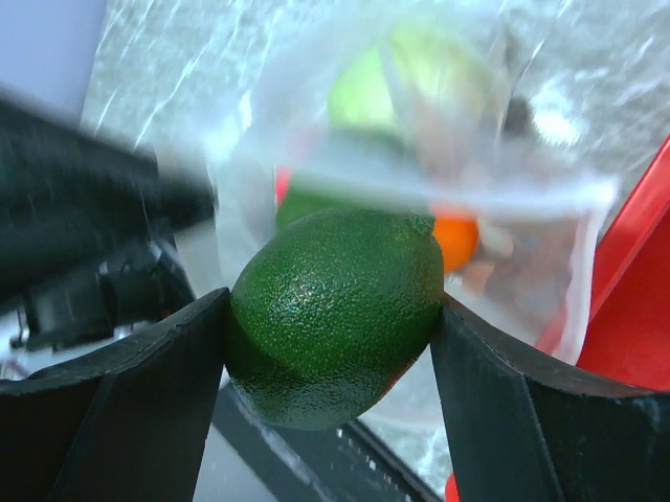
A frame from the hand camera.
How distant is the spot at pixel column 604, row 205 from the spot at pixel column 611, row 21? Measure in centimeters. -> 10.8
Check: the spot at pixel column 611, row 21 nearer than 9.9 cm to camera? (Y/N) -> N
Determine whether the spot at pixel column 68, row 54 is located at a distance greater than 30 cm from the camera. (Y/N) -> Y
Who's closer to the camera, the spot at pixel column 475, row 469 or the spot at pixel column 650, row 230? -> spot at pixel column 475, row 469
